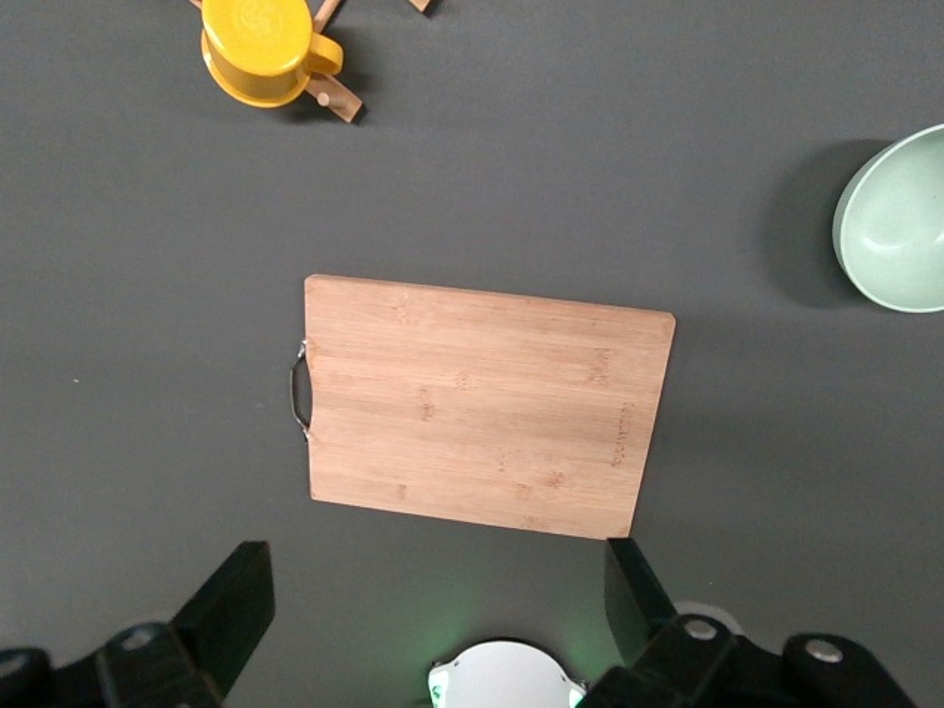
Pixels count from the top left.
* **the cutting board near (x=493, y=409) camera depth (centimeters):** 54
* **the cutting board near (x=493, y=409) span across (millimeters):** 325
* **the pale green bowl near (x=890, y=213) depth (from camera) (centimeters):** 45
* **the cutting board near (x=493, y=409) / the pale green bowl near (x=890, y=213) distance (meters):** 0.36
